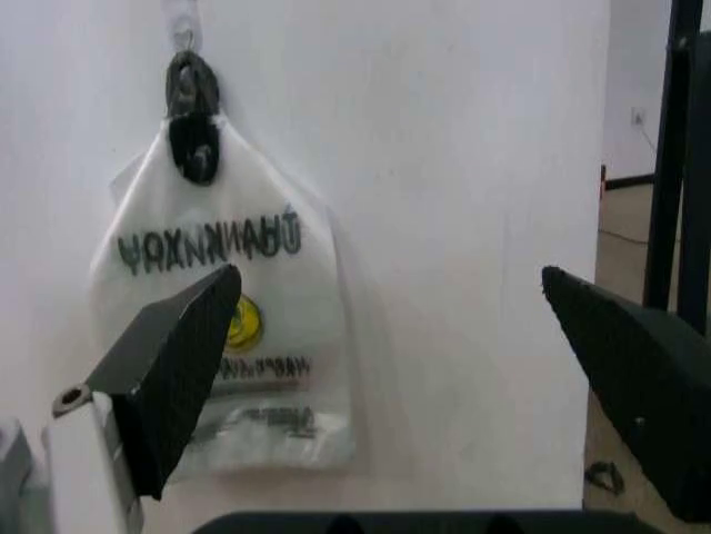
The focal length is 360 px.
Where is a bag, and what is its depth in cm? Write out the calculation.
Pixel: (278, 408)
Edge pixels: (90, 272), (334, 253)
Apparent size = sqrt((334 - 90)**2 + (272 - 253)**2) = 245 px
True size ~ 31.7 cm
Depth = focal length * true size / apparent size = 360 * 31.7 / 245 = 46.6 cm
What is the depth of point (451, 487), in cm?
57.5
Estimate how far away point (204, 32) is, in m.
0.448
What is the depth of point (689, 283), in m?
0.738
